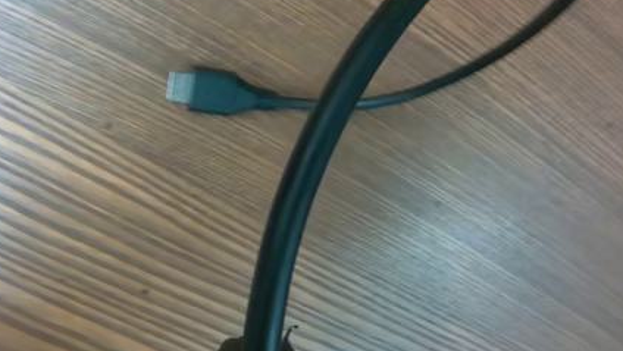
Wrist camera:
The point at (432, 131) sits 26.7 cm from the camera.
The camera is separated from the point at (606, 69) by 28.7 cm.
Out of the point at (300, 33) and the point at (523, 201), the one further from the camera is the point at (523, 201).
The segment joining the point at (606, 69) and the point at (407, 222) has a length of 14.0 cm.
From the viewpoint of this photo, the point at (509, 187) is 29.1 cm away.
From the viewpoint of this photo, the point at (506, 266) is 30.6 cm away.
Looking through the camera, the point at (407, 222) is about 27.9 cm away.
